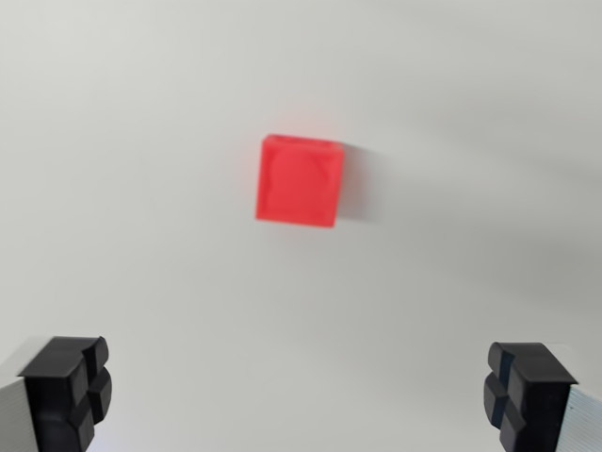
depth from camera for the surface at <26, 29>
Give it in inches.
About 13.3in.

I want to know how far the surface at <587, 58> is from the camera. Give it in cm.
About 33.7cm.

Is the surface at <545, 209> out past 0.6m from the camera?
Nope.

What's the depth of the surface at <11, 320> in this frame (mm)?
About 398mm.

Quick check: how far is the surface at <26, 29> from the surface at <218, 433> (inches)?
About 13.9in.

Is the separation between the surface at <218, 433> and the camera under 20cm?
Nope.

